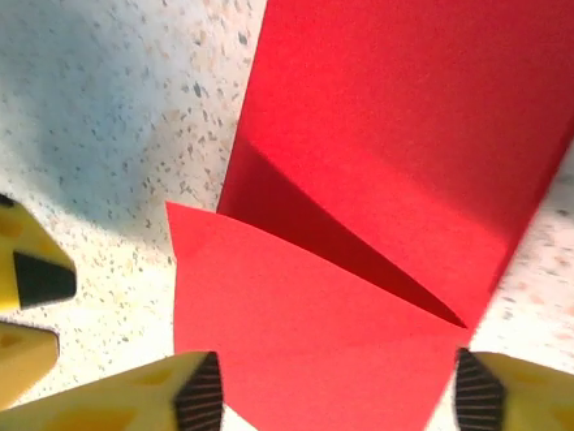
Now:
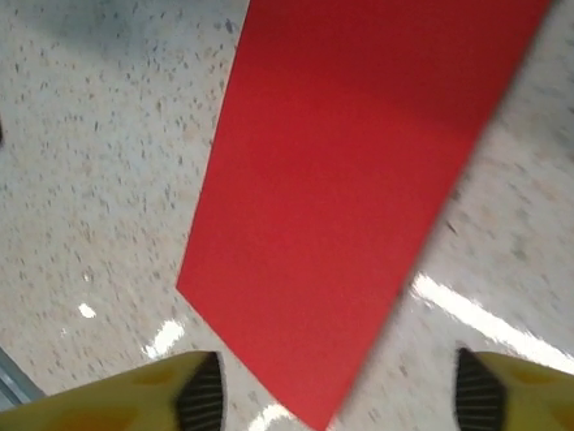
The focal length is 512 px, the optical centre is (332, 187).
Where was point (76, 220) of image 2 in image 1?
hidden
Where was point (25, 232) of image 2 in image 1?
out of view
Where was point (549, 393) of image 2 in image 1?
on the gripper
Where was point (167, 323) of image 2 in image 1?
hidden
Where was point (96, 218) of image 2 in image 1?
hidden
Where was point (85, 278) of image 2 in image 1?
hidden
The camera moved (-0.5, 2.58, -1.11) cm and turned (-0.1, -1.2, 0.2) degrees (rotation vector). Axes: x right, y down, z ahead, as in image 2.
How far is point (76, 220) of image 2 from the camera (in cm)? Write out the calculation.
Same point in image 1: hidden, so can't triangulate
Depth ≈ 26.6 cm
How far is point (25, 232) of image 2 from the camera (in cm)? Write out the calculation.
Same point in image 1: out of view, so can't triangulate
Depth ≈ 29.7 cm
